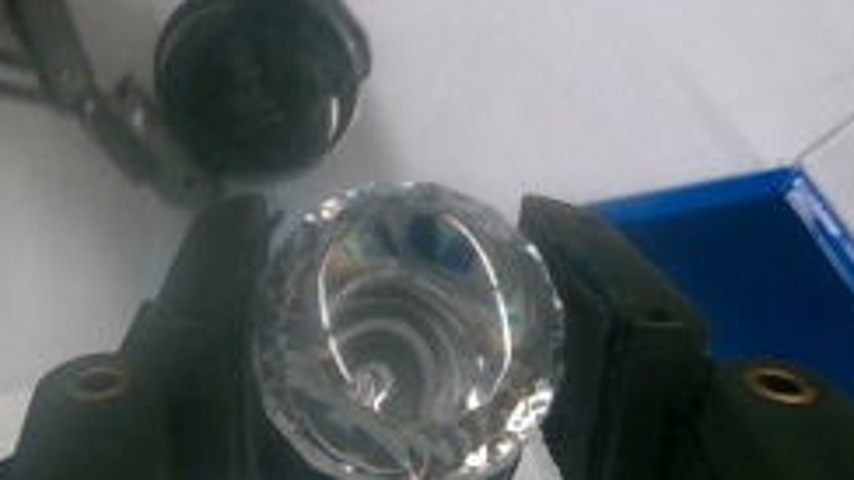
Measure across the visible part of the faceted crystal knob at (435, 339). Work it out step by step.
True span ≈ 3.4 cm
Edges: (257, 339), (561, 339)
Apparent span = 561 - 257 = 304 px
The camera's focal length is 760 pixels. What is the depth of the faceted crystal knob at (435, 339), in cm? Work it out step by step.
Distance = focal length × true span / apparent span = 760 × 3.4 / 304 = 8.5 cm
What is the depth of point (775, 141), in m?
0.282
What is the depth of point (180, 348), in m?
0.075
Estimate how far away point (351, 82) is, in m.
0.202
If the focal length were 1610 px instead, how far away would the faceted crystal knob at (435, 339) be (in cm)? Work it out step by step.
Distance = focal length × true span / apparent span = 1610 × 3.4 / 304 = 18.0 cm
